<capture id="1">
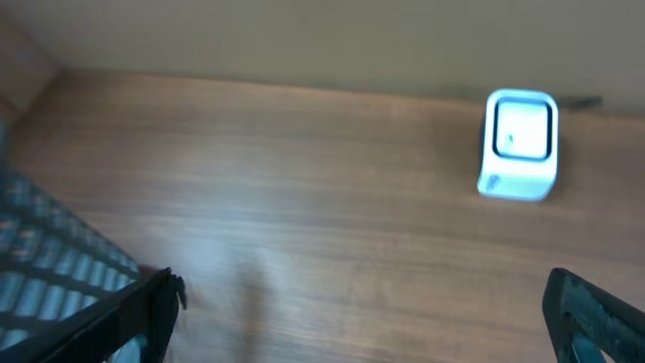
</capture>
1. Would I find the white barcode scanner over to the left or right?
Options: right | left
right
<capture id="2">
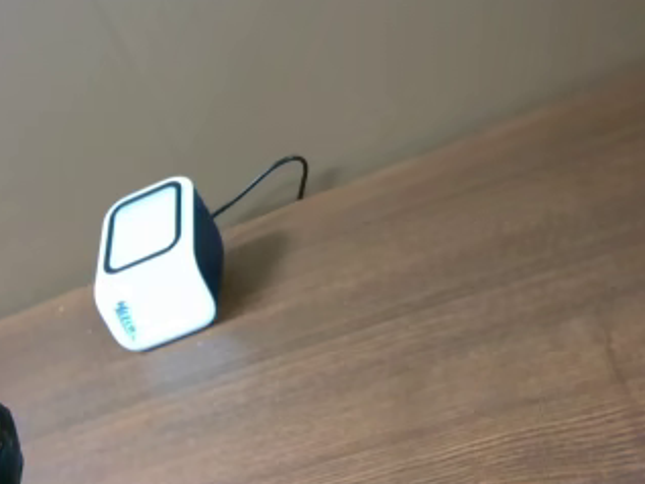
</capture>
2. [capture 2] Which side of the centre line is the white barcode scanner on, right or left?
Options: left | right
left
